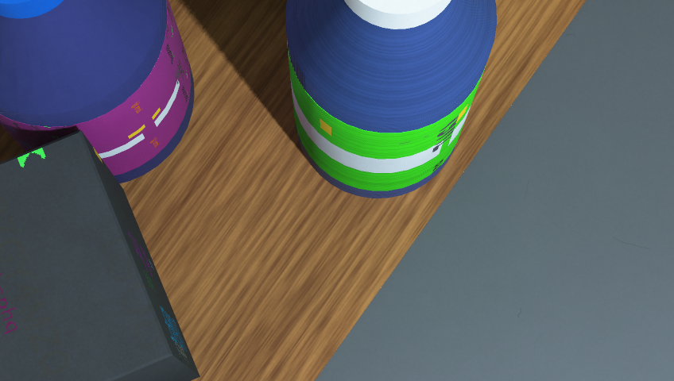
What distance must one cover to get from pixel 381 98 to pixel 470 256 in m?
0.140

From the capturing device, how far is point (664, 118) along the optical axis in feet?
1.835

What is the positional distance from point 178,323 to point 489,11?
0.173m

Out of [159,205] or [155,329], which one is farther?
[159,205]

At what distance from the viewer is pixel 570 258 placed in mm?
551

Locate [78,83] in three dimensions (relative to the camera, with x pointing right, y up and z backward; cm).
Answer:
(-6.9, 2.8, -43.8)

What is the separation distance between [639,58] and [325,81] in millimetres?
173

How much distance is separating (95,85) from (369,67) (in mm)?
78

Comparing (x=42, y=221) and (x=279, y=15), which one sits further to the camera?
(x=279, y=15)

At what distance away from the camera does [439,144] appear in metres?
0.490

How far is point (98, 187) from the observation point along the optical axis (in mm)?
454

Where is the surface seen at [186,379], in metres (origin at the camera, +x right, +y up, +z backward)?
(-0.048, -0.061, -0.532)

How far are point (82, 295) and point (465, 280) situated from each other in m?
0.151

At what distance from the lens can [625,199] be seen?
0.555 metres

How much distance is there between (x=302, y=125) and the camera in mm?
507

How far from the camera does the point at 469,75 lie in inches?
16.90

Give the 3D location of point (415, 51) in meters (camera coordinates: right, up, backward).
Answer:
(0.019, 0.034, -0.408)

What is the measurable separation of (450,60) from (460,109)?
0.132ft

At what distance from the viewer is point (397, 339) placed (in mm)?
546

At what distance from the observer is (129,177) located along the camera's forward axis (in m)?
0.548

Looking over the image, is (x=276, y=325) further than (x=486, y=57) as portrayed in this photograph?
Yes
